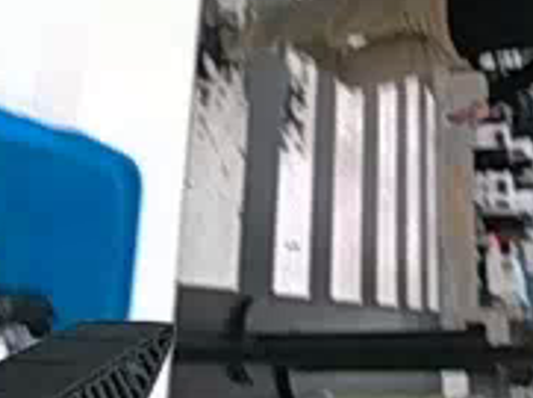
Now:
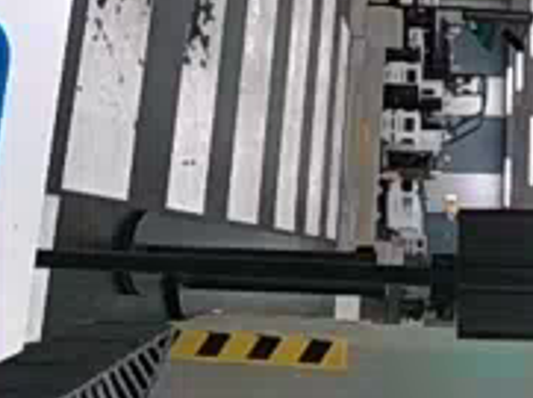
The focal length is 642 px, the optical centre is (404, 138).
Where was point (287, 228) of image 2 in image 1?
[389, 303]
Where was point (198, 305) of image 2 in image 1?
[307, 386]
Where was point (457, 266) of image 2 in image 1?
out of view
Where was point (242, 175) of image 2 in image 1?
[343, 254]
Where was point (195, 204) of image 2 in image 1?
[300, 287]
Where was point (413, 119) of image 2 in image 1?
[506, 181]
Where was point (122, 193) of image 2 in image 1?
[231, 282]
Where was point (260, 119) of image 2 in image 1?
[356, 196]
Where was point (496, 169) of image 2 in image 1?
out of view
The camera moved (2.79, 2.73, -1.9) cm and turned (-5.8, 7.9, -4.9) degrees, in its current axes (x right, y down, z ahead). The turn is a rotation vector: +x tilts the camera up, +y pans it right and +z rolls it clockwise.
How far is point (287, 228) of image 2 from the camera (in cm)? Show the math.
Same point in image 1: (389, 303)
Lens distortion: small
Without the rotation = (389, 303) rotated by (5.8, -7.9, 4.9) degrees = (290, 231)
Parallax in x = 290 - 287 = 3 px, too small to triangulate
Estimated depth ~ 450.8 cm
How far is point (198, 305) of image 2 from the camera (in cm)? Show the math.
Same point in image 1: (307, 386)
Lens distortion: small
Without the rotation = (307, 386) rotated by (5.8, -7.9, 4.9) degrees = (200, 308)
Parallax in y = 308 - 305 = 3 px, too small to triangulate
Estimated depth ~ 294.4 cm
